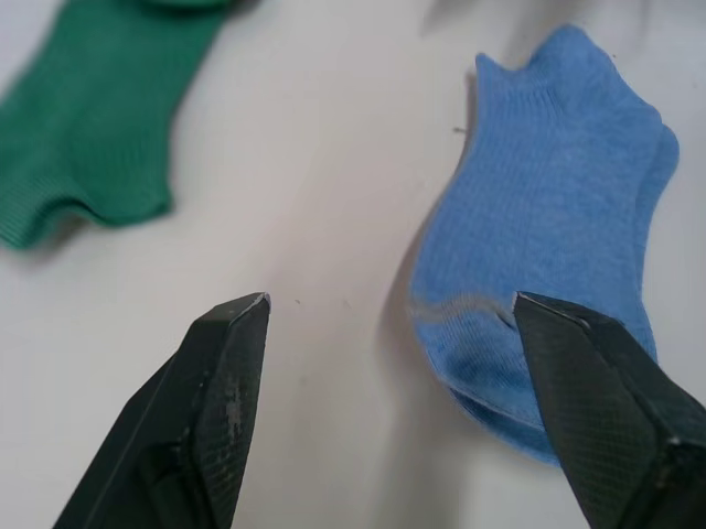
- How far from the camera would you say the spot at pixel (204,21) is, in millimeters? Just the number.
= 246
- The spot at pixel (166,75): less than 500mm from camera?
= yep
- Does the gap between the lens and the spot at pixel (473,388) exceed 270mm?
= nope
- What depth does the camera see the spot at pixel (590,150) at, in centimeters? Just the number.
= 20.8
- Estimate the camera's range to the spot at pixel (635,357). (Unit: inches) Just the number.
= 2.7
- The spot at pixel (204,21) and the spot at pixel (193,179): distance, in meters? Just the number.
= 0.114
